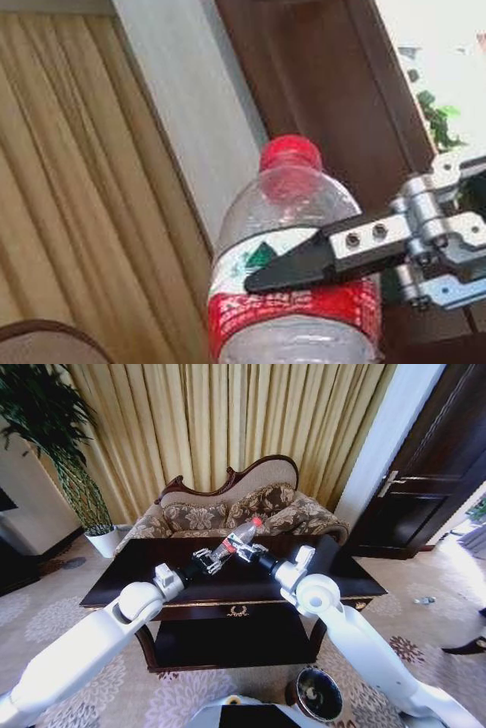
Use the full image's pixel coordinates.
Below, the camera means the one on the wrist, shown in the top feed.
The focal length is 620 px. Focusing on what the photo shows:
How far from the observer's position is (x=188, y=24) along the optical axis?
8.028ft

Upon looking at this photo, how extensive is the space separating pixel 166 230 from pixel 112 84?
75.5cm

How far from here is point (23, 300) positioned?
2369 millimetres

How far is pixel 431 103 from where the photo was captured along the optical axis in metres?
2.854

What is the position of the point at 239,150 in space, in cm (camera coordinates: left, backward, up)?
(1.4, -238.9, 11.3)

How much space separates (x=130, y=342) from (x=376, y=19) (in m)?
1.751

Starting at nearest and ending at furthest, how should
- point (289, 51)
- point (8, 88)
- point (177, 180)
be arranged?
point (289, 51)
point (8, 88)
point (177, 180)

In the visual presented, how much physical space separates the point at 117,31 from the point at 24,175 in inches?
39.32

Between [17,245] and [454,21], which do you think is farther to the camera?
[454,21]

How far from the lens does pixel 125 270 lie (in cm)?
268.8

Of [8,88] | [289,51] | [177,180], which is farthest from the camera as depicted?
[177,180]

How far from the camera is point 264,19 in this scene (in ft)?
7.813

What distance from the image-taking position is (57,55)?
115.65 inches

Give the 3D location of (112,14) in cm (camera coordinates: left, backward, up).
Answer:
(64.3, -323.1, 81.7)

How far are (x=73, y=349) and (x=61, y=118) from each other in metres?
1.288

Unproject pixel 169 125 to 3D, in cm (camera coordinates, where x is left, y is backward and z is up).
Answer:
(29.9, -260.5, 22.5)

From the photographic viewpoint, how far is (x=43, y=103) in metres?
2.776

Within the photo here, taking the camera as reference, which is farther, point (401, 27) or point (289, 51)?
point (401, 27)

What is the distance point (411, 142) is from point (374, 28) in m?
0.513

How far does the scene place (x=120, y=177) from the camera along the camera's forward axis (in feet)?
9.648

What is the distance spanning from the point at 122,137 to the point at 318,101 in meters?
1.044

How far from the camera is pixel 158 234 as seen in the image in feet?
9.669

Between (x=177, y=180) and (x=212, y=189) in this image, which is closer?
(x=212, y=189)
